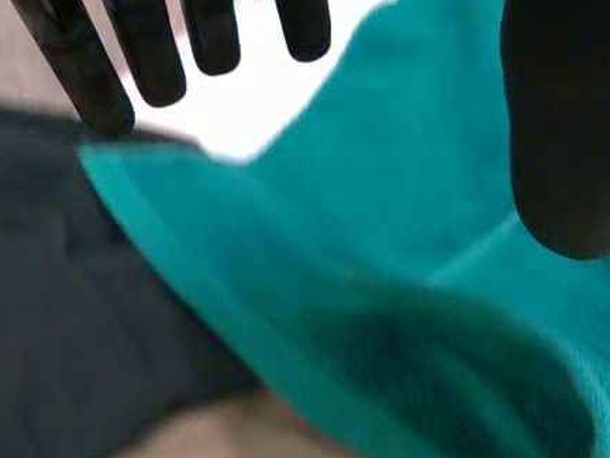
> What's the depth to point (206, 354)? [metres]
0.203
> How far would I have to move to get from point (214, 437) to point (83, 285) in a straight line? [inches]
3.5
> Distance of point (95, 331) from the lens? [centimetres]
21.1
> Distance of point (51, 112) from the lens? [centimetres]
30.7
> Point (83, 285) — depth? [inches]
8.9
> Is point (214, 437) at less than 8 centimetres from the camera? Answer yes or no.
No
